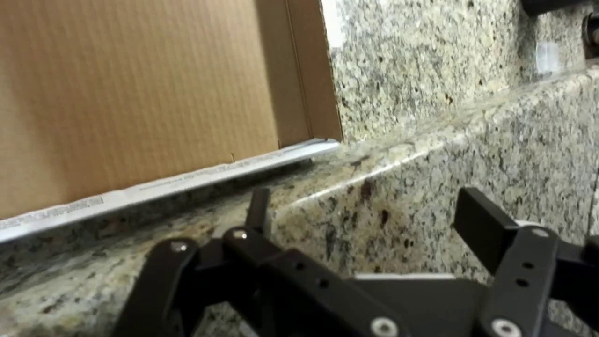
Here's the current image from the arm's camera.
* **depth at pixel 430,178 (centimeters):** 23.3
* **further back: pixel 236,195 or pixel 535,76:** pixel 535,76
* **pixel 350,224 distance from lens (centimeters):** 19.6
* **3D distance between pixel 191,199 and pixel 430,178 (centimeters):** 17.6
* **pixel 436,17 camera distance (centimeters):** 40.8
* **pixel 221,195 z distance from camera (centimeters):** 27.6
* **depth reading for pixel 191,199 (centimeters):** 26.4
